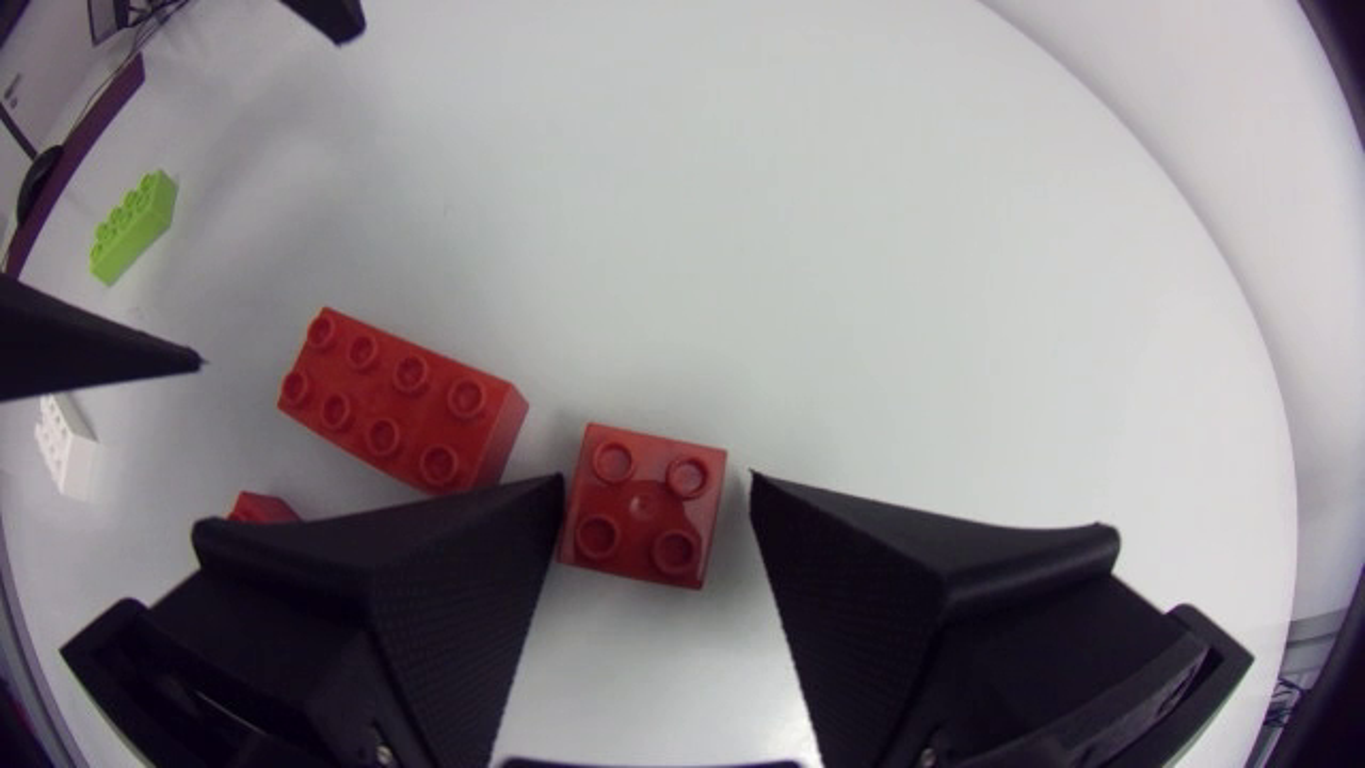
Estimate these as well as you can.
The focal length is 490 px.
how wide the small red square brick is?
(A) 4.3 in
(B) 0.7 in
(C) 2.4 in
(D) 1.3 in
D
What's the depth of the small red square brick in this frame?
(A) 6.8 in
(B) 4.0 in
B
